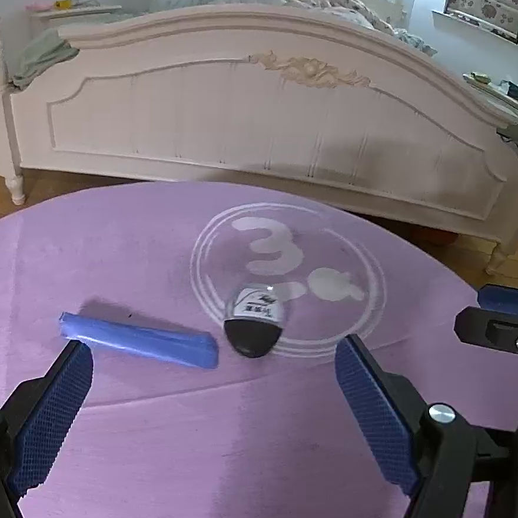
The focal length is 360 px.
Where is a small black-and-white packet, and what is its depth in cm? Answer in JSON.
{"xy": [255, 320], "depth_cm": 22.0}
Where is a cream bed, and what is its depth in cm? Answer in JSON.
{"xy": [269, 114], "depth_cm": 94.0}
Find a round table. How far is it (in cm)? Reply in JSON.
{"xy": [163, 473], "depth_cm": 15.7}
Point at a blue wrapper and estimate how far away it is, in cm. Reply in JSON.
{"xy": [139, 341], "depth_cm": 20.5}
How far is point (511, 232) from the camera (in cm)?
103.3
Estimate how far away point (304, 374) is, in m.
0.21
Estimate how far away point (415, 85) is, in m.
0.81
